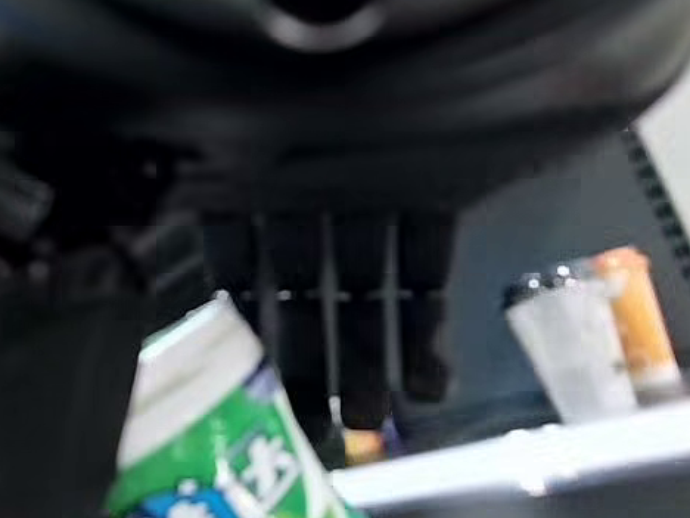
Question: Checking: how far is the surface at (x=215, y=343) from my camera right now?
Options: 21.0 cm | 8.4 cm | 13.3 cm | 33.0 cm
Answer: 8.4 cm

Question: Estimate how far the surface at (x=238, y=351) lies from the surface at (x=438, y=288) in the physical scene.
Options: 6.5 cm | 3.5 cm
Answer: 6.5 cm

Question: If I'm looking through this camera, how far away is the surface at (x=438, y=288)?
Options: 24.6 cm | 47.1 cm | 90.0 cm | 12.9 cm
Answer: 12.9 cm

